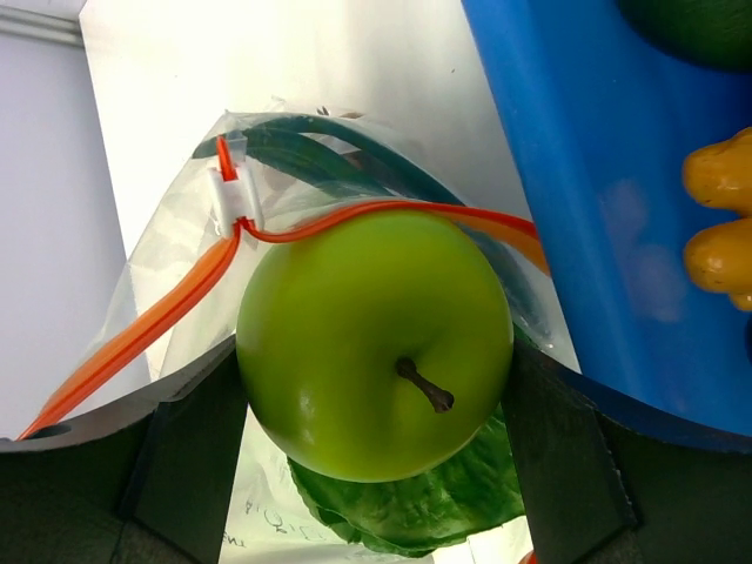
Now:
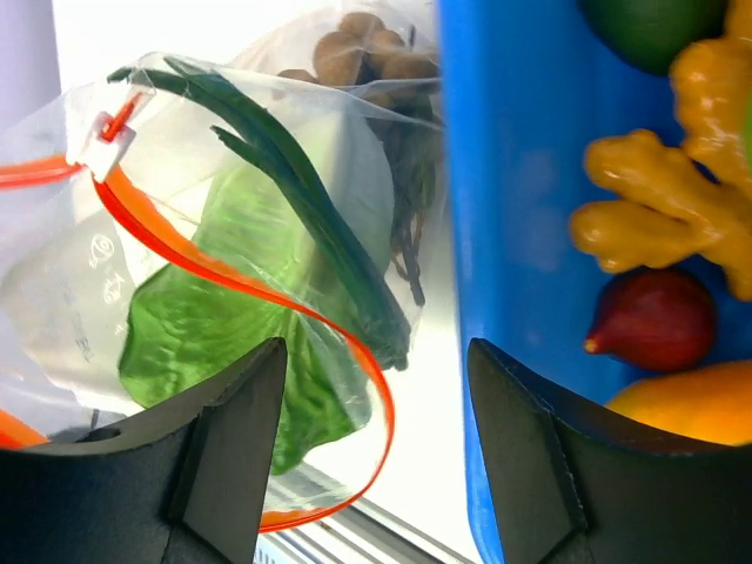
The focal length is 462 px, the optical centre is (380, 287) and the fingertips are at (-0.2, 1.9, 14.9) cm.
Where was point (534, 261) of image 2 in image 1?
[652, 311]
